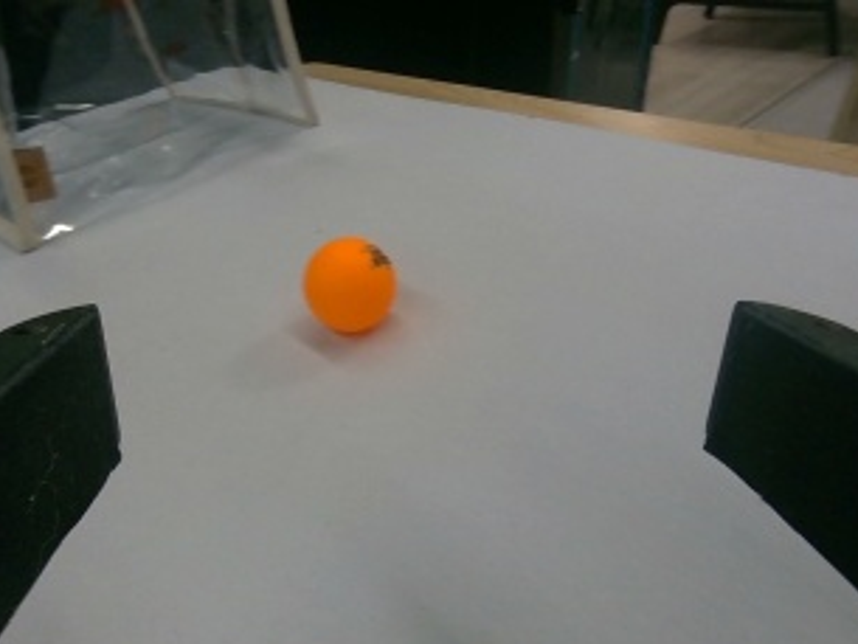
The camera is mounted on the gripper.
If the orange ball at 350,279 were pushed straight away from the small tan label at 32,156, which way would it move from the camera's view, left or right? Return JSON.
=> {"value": "right"}
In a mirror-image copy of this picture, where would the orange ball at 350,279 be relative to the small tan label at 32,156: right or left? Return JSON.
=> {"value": "left"}
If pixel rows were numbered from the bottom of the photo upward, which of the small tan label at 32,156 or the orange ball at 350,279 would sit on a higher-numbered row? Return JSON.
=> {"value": "the small tan label"}
